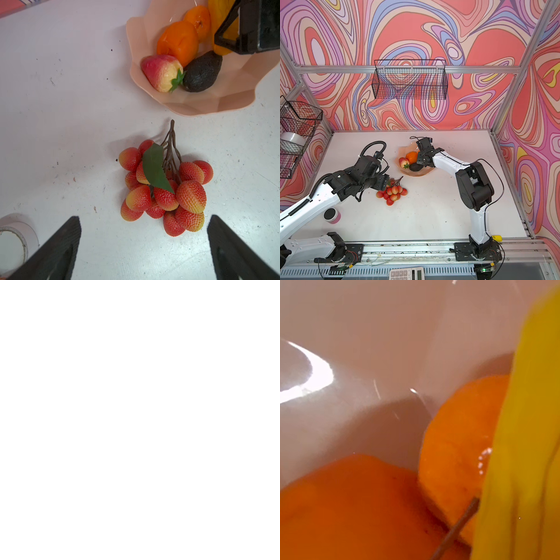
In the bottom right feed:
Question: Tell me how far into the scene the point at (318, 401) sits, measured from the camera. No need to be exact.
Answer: 17 cm

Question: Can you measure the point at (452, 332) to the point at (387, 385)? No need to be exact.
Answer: 3 cm

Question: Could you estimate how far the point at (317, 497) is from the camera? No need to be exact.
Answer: 12 cm

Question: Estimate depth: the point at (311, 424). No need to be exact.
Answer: 18 cm

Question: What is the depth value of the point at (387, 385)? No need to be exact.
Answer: 17 cm

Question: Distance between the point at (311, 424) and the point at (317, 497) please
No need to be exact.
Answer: 6 cm

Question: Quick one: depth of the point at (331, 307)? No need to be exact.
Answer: 16 cm

